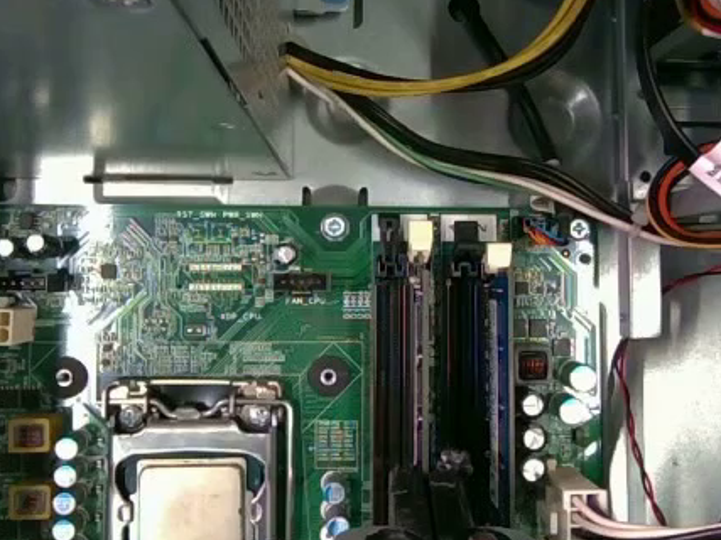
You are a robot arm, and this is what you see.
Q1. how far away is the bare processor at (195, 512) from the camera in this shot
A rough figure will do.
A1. 189 mm.

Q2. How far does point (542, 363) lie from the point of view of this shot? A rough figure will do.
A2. 190 mm.

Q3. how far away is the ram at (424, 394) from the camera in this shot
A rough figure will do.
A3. 190 mm.

